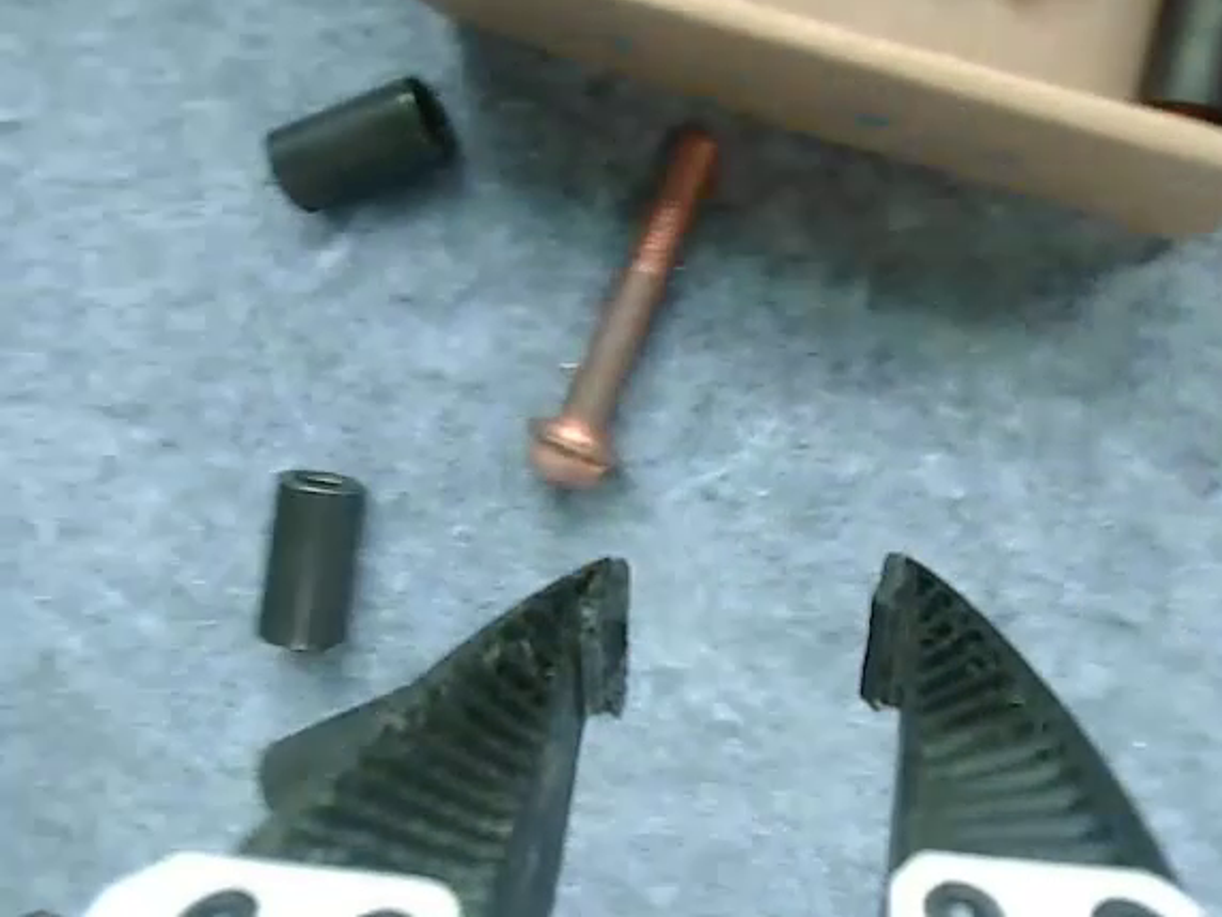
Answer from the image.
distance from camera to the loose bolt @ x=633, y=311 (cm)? 18.8 centimeters.
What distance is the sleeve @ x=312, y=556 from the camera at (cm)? 19.5 centimeters.
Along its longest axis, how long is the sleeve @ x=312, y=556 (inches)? 1.4 inches.
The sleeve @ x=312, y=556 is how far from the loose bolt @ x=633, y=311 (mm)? 82 millimeters.
